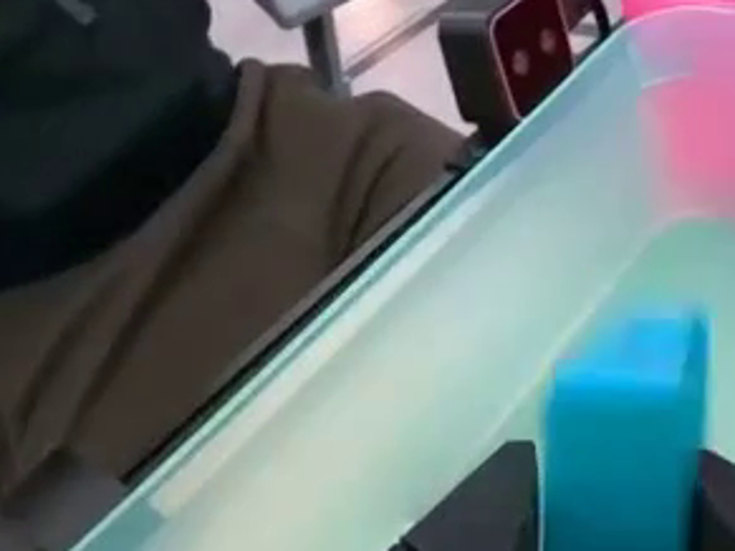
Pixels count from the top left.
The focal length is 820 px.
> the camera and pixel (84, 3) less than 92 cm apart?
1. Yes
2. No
1
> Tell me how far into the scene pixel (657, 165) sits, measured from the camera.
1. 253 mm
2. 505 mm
1
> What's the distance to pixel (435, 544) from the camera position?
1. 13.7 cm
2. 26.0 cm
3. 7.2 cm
3
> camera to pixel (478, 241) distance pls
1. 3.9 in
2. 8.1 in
2
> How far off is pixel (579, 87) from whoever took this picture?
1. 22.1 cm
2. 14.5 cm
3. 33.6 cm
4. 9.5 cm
1
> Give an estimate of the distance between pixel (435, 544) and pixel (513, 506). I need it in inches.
0.5 in
